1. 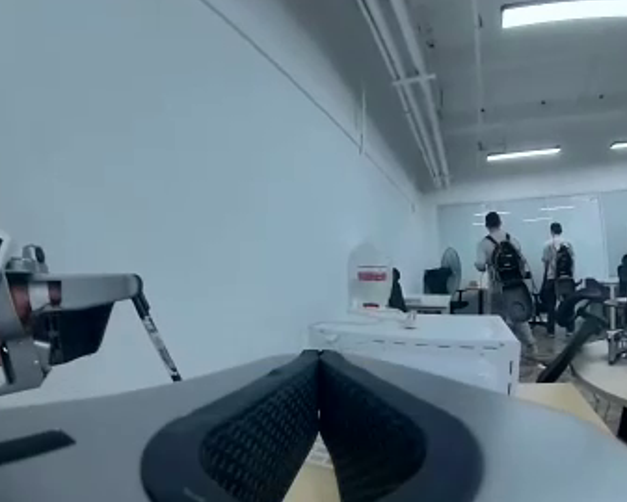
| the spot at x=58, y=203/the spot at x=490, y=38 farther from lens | the spot at x=490, y=38 |
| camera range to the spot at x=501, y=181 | 14.9 feet |
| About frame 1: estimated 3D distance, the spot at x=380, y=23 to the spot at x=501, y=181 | 14.2 feet |
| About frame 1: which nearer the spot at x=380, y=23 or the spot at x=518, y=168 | the spot at x=380, y=23 |
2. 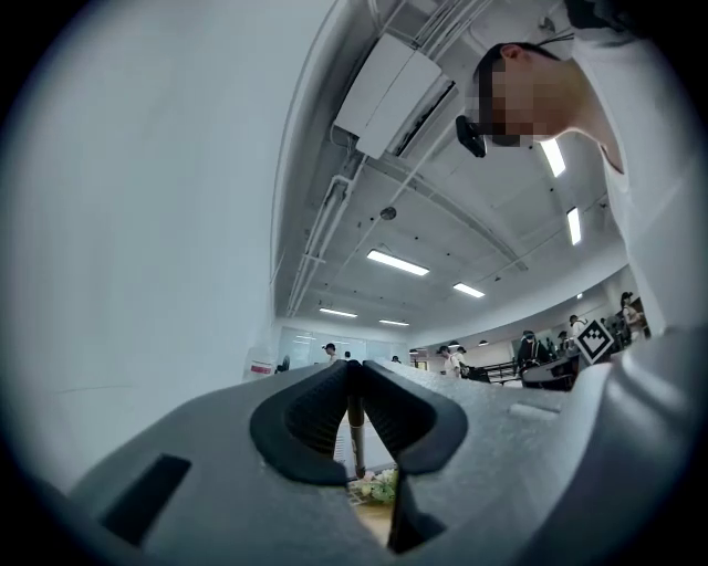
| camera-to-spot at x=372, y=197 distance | 8.6 feet |
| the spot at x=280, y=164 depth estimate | 2.6 feet |
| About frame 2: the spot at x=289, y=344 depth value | 16.1 feet |
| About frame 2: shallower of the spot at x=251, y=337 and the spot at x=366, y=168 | the spot at x=251, y=337 |
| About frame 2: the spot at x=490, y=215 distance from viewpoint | 8.1 feet |
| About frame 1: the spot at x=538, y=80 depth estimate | 10.0 feet |
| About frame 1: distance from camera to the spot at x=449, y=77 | 10.9 feet |
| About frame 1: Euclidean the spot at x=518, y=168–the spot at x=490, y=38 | 9.1 feet |
